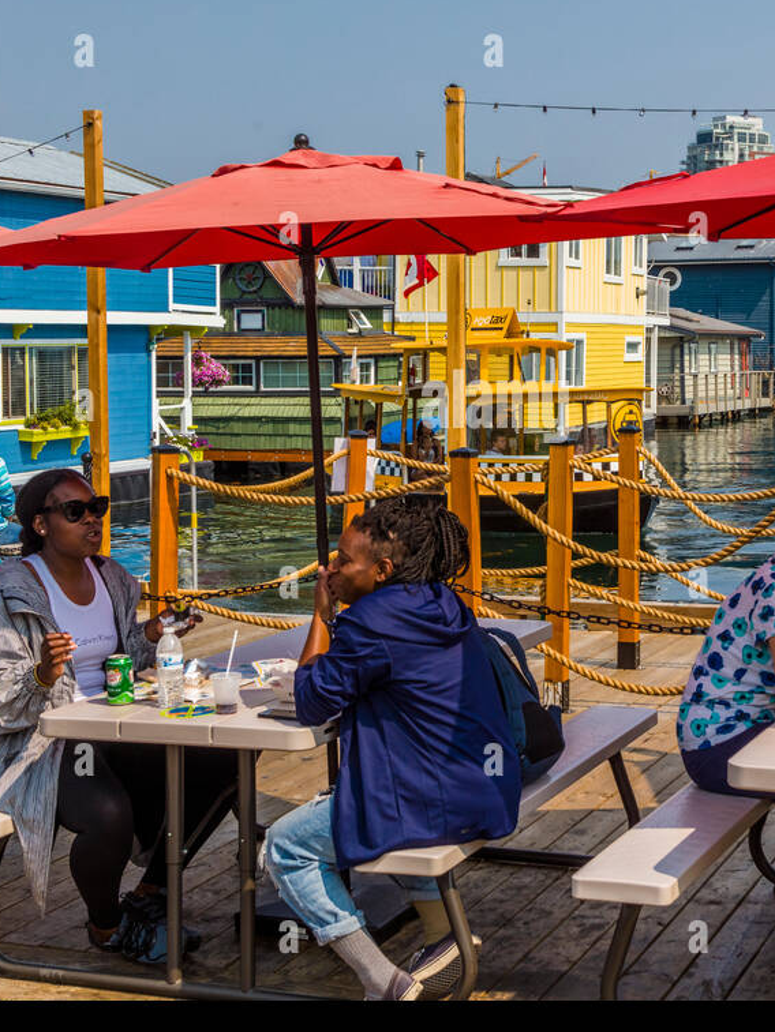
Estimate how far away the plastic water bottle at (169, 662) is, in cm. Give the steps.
Edges: (169, 625), (168, 709)
Real span ≈ 23.4 cm
Apparent span = √((169 − 168)² + (709 − 625)²) = 84 px
Focal length ≈ 1630 px
Depth = focal length × real span ÷ apparent span = 1630 × 23.4 ÷ 84 = 454.1 cm
